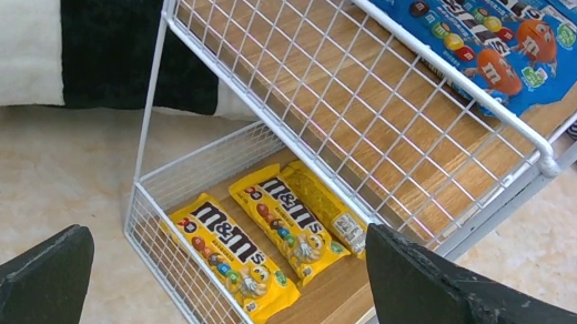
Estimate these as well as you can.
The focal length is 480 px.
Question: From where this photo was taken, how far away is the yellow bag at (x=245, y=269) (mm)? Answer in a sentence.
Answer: The camera is separated from the yellow bag at (x=245, y=269) by 424 mm.

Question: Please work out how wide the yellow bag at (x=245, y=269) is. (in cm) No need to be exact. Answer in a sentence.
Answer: The true width of the yellow bag at (x=245, y=269) is 5 cm.

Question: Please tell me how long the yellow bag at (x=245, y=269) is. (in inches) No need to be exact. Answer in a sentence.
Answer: In real life, the yellow bag at (x=245, y=269) is about 5 in long.

